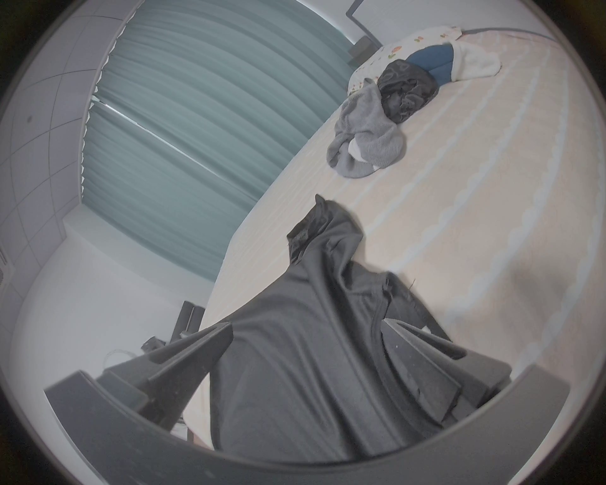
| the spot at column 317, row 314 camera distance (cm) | 22.2 |
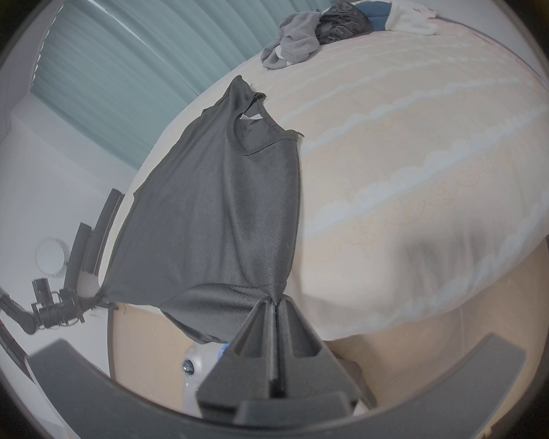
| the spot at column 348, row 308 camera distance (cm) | 7.8 |
